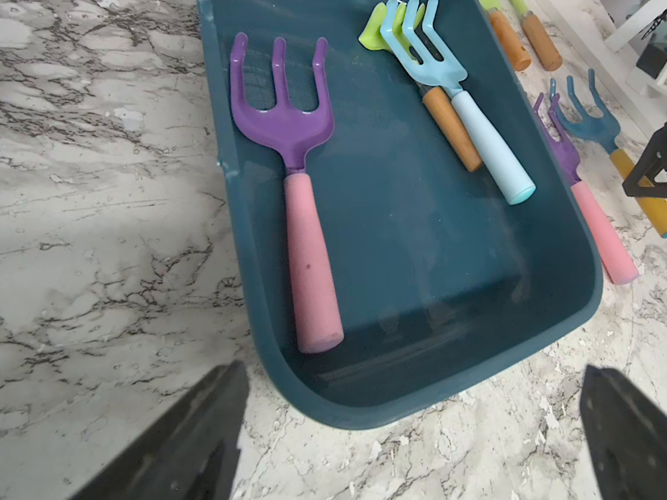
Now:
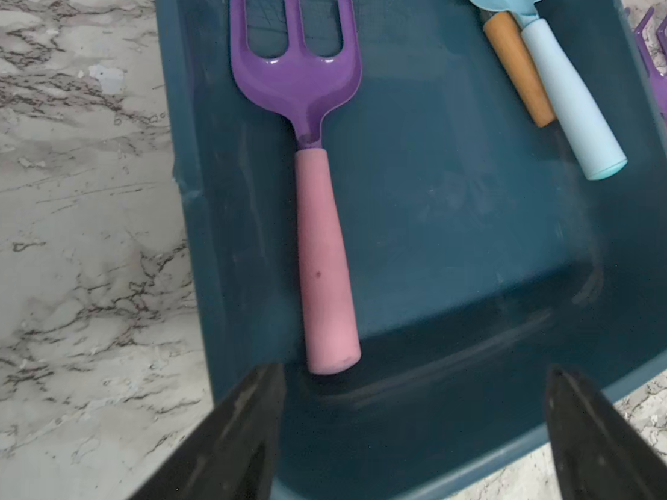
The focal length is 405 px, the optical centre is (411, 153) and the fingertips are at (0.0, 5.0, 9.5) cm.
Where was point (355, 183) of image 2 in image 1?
[329, 208]
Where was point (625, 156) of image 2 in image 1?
[534, 183]
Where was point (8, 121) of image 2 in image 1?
[44, 146]
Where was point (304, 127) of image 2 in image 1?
[291, 160]
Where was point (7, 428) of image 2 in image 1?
[21, 406]
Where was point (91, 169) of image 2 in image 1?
[112, 186]
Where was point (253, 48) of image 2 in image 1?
[249, 102]
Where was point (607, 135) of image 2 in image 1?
[519, 169]
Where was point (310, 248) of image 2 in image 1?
[300, 247]
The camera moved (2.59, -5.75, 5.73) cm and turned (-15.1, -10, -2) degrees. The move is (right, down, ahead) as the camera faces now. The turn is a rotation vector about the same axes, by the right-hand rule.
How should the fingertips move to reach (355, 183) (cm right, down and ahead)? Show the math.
In image 1: (329, 208)
Lens distortion: small
With the camera's turn undone = (329, 208) rotated by (15.1, 10, 2) degrees = (401, 99)
Shift in y = 99 - 183 = -84 px
Pixels from centre = 99 - 153 = -54 px
Depth = (focal length * move down - pixels from centre * move ahead) / shift = (405 * (-5.75) - (-54) * 5.73) / (-84) = (-2328.75 - (-309.42)) / (-84) = -2019.33 / (-84) = 24.0 cm
Right of the camera = (x - centre x) * depth / focal length = (355 - 411) * 24.0 / 405 = -3.3 cm
Down from the camera = (y - centre y) * depth / focal length = (183 - 153) * 24.0 / 405 = 1.8 cm
From the fingertips = (right, down, depth) - fingertips = (-3.3, 1.8, 24.0) - (0.0, 5.0, 9.5) = (-3.3, -3.2, 14.5) cm
If I closed now, would that point be between the fingertips? no
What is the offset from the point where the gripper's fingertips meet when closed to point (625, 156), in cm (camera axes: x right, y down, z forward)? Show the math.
In image 1: (534, 183)
Lens distortion: small
With the camera's turn undone = (534, 183) rotated by (15.1, 10, 2) degrees = (620, 79)
Shift in y = 79 - 156 = -77 px
Pixels from centre = 79 - 153 = -74 px
Depth = (focal length * move down - pixels from centre * move ahead) / shift = (405 * (-5.75) - (-74) * 5.73) / (-77) = (-2328.75 - (-424.02)) / (-77) = -1904.73 / (-77) = 24.7 cm
Right of the camera = (x - centre x) * depth / focal length = (625 - 411) * 24.7 / 405 = 13.1 cm
Down from the camera = (y - centre y) * depth / focal length = (156 - 153) * 24.7 / 405 = 0.2 cm
From the fingertips = (right, down, depth) - fingertips = (13.1, 0.2, 24.7) - (0.0, 5.0, 9.5) = (13.1, -4.8, 15.2) cm
If I closed now, would that point be between the fingertips? no
